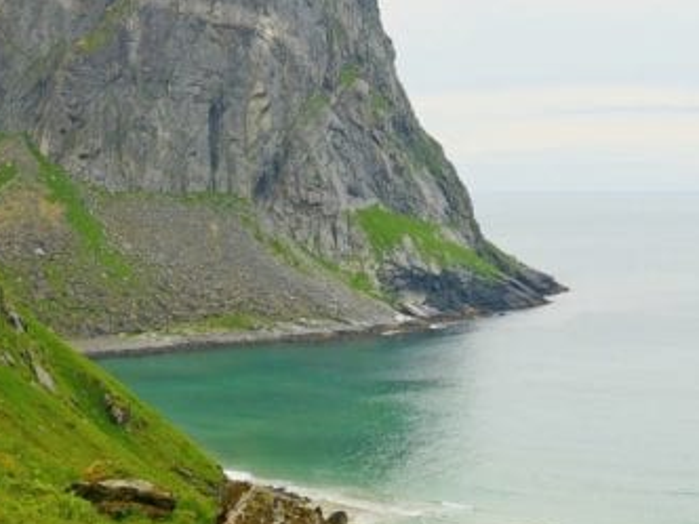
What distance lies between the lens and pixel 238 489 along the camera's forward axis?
96.5 feet

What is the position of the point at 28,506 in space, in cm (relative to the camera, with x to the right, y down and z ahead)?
(-680, 517, 2392)

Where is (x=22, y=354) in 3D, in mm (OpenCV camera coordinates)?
(-23115, 6493, 79294)

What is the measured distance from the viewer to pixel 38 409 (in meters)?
70.1

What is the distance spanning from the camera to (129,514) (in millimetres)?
26900

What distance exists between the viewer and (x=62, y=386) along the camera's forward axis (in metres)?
80.6

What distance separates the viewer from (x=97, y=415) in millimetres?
79462

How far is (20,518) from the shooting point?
22.3 metres

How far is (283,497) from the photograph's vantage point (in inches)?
1182

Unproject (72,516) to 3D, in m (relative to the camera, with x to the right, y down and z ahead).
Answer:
(-6.08, 5.59, 24.80)

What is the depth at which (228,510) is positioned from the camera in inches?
1132

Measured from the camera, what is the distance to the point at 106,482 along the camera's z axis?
2830 cm
